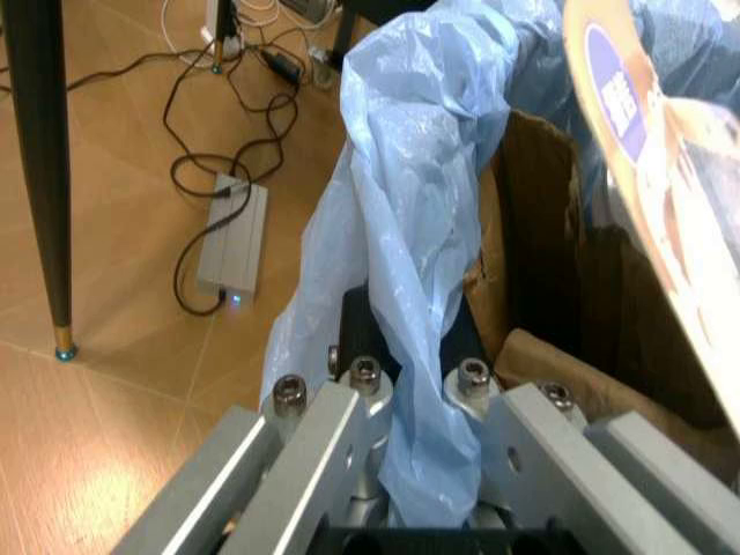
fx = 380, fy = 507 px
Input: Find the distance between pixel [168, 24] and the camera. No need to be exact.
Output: 46 inches
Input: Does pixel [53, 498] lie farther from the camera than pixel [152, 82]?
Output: no
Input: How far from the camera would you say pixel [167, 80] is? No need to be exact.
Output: 43 inches
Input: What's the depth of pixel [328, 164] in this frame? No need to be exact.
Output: 47 inches
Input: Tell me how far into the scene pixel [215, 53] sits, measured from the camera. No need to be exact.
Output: 45 inches
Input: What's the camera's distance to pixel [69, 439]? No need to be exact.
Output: 27 inches
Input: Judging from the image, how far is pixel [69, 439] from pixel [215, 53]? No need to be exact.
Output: 34 inches
